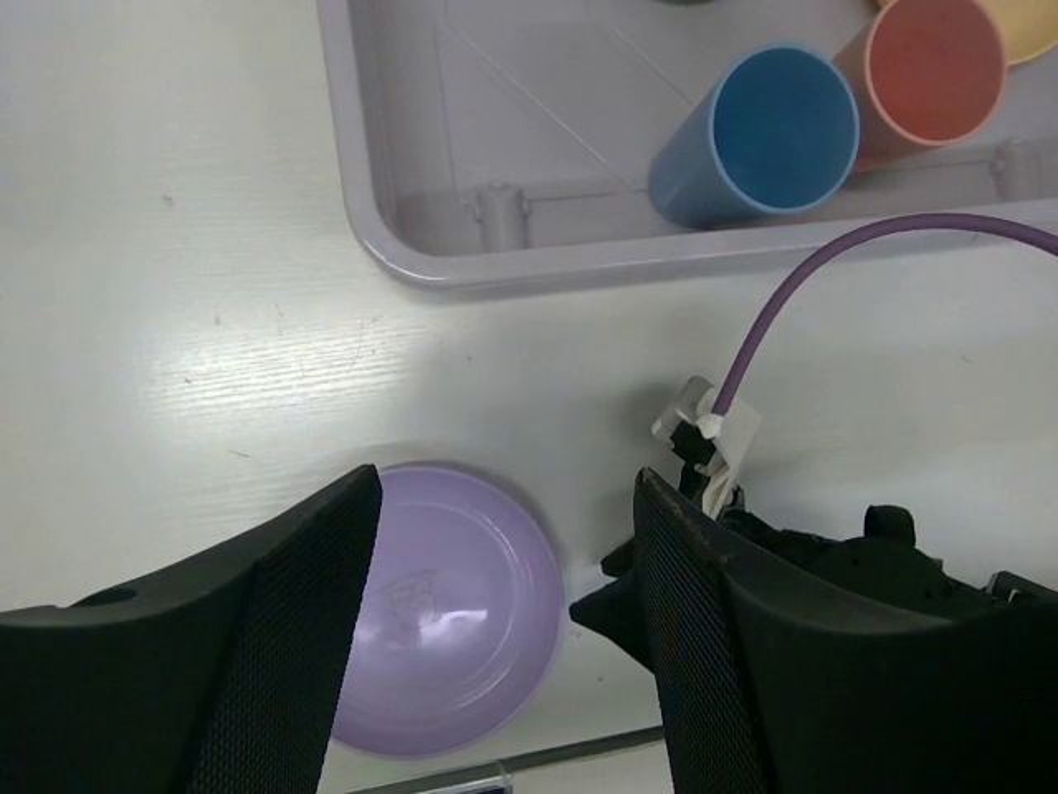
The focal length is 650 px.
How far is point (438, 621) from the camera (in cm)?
45.3
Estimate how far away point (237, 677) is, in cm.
8.0
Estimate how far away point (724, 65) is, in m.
0.464
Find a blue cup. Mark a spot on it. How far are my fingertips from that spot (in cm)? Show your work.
Where the fingertips would meet: pixel (502, 475), depth ≈ 14.9 cm
Blue cup: pixel (766, 148), depth ≈ 40.5 cm
Forward = object depth - fingertip depth = 40.5 - 14.9 = 25.6 cm
Right of the fingertips ≈ 15.5 cm
Down from the fingertips ≈ -17.6 cm
Total distance = √(forward² + right² + down²) = √(25.6² + 15.5² + (-17.6)²) = 34.7 cm
